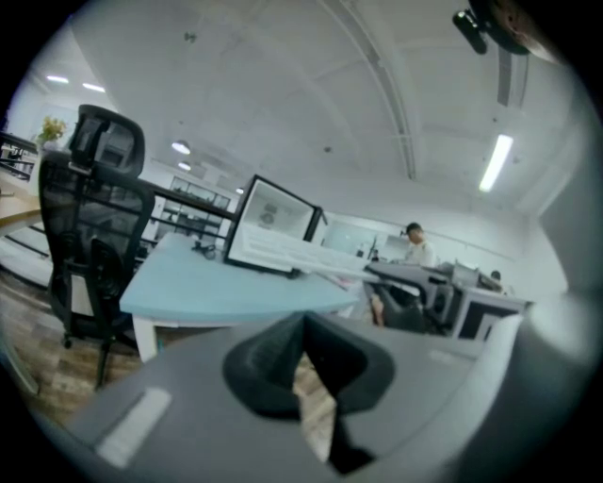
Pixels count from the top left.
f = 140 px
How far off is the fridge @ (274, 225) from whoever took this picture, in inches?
Somewhere near 36.9 in.
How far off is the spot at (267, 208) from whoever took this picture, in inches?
Somewhere near 34.9 in.
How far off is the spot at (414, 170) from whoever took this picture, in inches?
Somewhere near 99.1 in.
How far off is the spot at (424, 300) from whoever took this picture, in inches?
Somewhere near 5.0 in.
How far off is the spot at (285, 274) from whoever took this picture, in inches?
Somewhere near 33.0 in.
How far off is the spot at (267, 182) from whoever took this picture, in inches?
Somewhere near 26.0 in.
